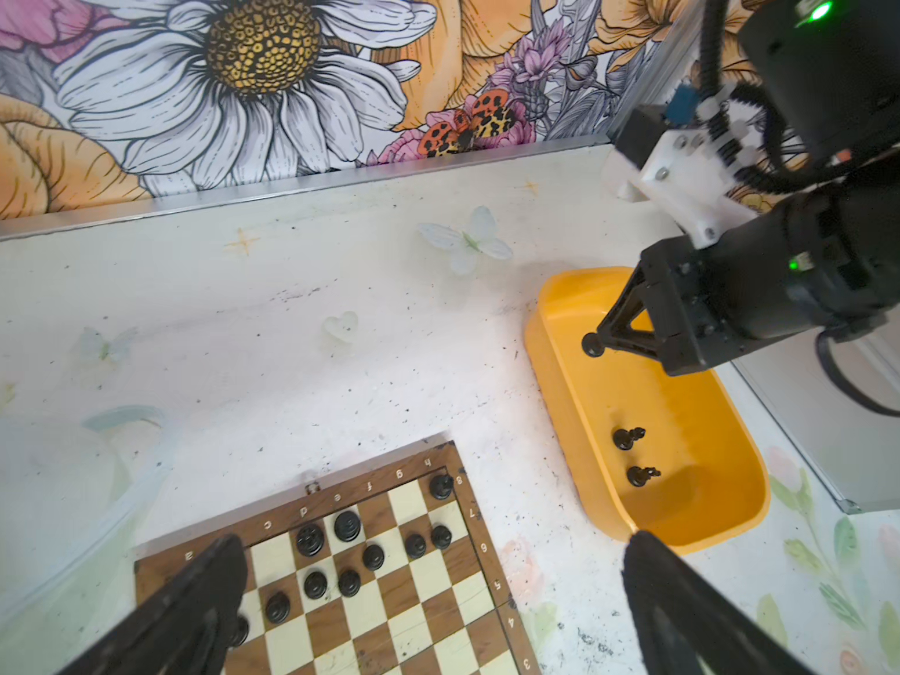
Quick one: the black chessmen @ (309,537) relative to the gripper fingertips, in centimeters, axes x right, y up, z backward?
[-9.1, -8.6, -18.8]
